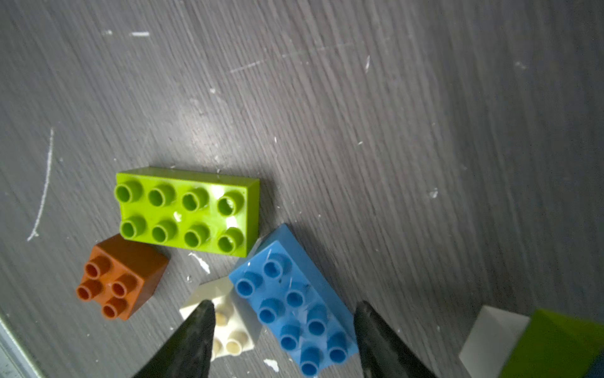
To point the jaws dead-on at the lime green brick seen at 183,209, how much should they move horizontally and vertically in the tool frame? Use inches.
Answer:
It's 2.1 in left and 1.6 in up.
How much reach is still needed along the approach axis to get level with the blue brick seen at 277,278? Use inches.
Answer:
0.2 in ahead.
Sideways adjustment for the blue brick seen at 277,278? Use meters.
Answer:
Just about 0.013 m left.
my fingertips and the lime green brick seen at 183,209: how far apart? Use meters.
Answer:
Approximately 0.068 m.
